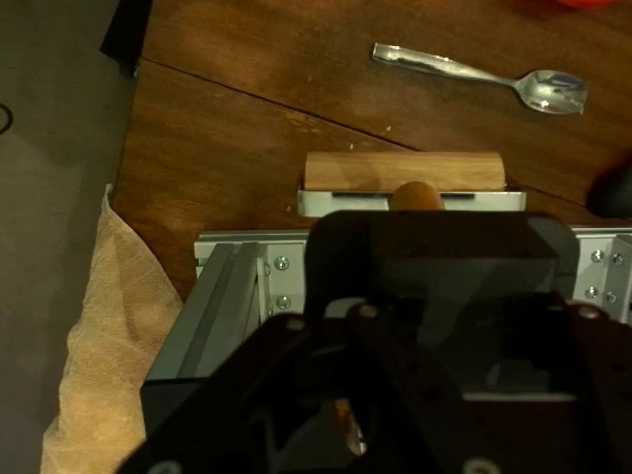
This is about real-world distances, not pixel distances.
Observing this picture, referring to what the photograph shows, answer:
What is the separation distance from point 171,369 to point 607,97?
18.36 inches

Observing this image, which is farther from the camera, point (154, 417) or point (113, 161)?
point (113, 161)

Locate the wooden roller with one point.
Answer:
(403, 171)

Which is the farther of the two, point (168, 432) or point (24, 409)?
point (24, 409)

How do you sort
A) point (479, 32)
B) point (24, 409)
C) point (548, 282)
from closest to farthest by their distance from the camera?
point (548, 282) → point (479, 32) → point (24, 409)

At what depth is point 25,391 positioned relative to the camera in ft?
4.673

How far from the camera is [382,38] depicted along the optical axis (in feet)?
1.449

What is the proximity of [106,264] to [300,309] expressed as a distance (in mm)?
193

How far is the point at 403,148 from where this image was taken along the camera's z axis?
47.1cm

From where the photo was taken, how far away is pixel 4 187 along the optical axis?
1.243 m

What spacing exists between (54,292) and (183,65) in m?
1.089

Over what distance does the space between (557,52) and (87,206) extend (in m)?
1.143

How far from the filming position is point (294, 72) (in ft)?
1.475

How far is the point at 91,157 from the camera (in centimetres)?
122.6

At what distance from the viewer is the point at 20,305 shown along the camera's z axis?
1342 mm

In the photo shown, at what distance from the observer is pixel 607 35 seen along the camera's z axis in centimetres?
44.3

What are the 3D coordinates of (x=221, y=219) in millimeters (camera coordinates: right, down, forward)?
(-93, -17, 489)

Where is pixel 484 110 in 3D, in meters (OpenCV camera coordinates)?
(0.166, -0.124, 0.462)
